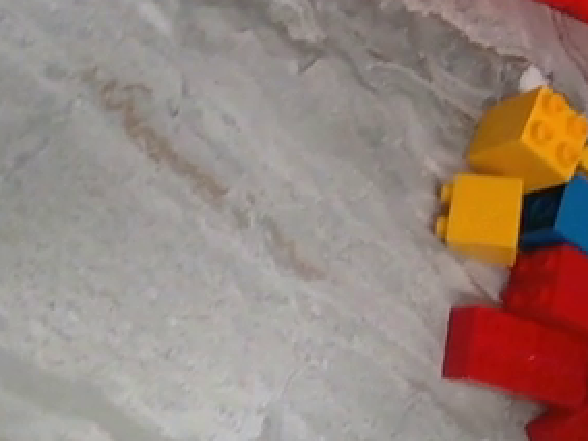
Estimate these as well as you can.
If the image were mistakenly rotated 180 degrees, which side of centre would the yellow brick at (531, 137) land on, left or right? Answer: Left.
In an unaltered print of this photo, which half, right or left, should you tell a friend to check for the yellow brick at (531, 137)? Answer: Right.
